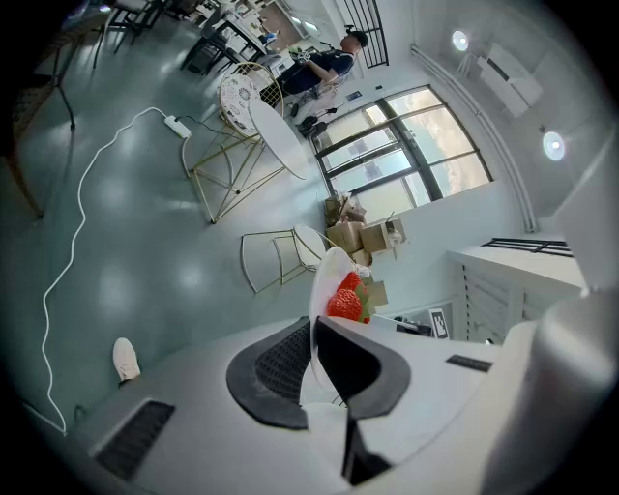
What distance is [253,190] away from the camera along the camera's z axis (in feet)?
4.455

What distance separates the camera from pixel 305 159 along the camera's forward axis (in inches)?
34.10

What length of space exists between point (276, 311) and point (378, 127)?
5.011 meters

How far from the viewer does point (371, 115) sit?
3306 mm

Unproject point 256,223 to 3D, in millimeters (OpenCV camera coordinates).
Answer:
(-498, -210, 1277)

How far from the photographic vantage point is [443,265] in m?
2.732

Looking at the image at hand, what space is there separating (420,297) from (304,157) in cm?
392.0

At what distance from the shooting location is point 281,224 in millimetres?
1631

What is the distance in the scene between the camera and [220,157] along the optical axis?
3.413ft

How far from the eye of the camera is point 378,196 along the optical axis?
11.823 ft

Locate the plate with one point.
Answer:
[324, 281]

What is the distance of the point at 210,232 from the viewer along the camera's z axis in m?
0.856

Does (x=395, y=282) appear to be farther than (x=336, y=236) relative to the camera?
Yes

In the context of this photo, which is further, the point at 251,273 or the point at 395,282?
the point at 395,282

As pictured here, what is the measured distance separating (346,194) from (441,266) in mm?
2851

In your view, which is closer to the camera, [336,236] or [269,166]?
[269,166]

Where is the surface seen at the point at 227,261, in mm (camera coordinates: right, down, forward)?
(-571, 100, 917)

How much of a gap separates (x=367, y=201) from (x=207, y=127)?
3.729m
